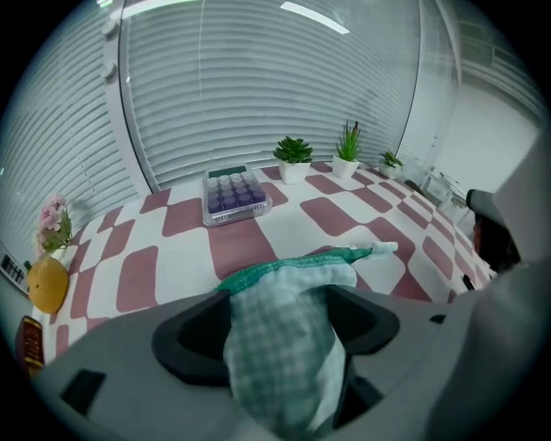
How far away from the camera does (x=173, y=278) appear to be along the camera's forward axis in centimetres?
10.2

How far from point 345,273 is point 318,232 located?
2.81 inches

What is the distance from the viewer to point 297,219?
6.83 inches

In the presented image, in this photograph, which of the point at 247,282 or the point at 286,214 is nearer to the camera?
the point at 247,282

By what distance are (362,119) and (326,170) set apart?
0.965ft

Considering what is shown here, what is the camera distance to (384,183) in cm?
30.4

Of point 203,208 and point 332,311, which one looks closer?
point 332,311

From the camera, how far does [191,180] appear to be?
27.5 cm

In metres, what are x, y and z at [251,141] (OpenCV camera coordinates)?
(-0.061, -0.196, 0.282)

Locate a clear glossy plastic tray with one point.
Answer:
(233, 194)

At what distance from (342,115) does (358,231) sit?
39.1 centimetres

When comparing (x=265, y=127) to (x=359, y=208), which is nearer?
(x=359, y=208)

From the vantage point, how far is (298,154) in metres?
0.212

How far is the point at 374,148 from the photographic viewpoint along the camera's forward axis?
1.517ft

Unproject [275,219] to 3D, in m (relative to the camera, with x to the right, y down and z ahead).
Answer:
(-0.001, -0.004, 0.171)

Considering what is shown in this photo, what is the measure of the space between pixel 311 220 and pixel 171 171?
318 mm

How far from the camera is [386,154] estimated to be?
1.038 ft

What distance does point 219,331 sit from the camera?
0.200ft
